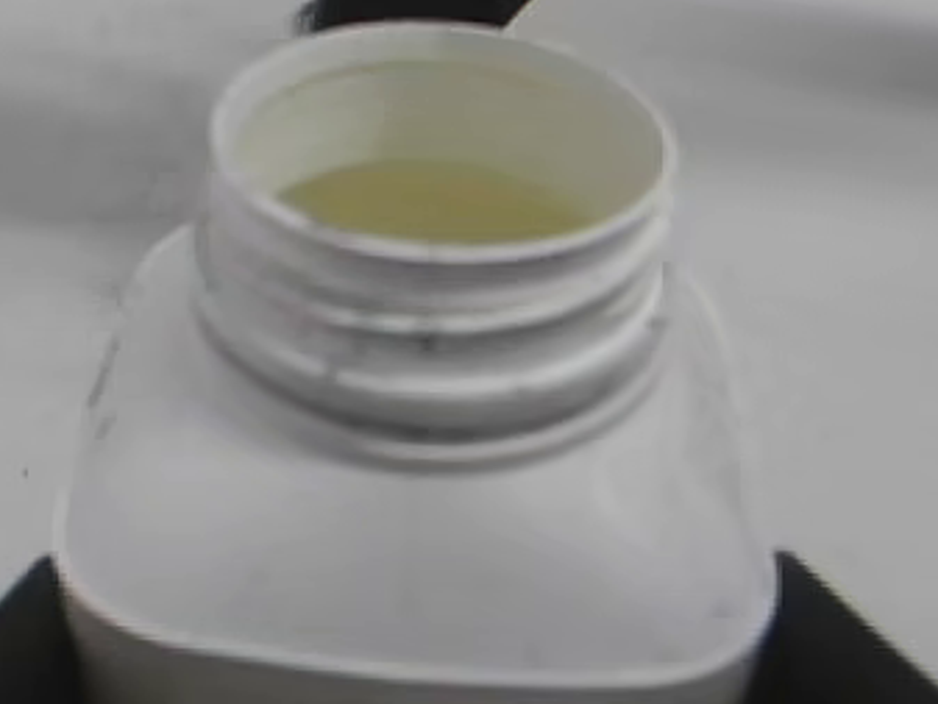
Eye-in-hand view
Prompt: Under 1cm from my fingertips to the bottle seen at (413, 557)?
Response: no

